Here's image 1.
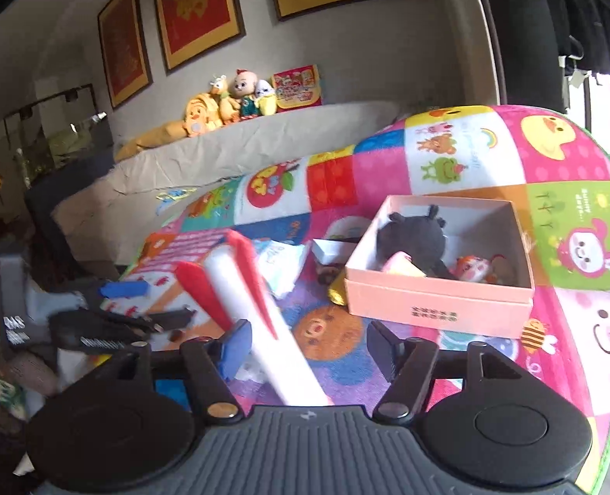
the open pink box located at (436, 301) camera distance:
26.4 cm
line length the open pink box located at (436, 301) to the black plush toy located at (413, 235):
10.5 cm
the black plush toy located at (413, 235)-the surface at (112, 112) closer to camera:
the black plush toy located at (413, 235)
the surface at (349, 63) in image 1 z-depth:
113.1 cm
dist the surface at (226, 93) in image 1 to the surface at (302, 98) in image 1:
48.5 cm
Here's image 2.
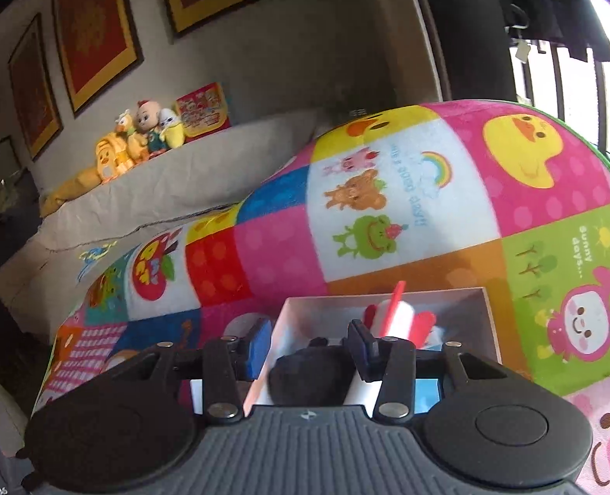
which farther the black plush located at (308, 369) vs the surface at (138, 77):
the surface at (138, 77)
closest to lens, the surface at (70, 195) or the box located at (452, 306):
the box located at (452, 306)
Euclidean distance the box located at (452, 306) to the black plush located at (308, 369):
14.4 cm
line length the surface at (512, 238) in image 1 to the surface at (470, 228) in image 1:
8.2 cm
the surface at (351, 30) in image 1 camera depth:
104.2 cm
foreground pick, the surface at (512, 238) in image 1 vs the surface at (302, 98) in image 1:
the surface at (512, 238) in image 1
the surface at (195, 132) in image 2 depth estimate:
115.4 cm
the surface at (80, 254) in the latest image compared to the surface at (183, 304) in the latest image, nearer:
the surface at (183, 304) in the latest image
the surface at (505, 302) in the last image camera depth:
25.0 cm
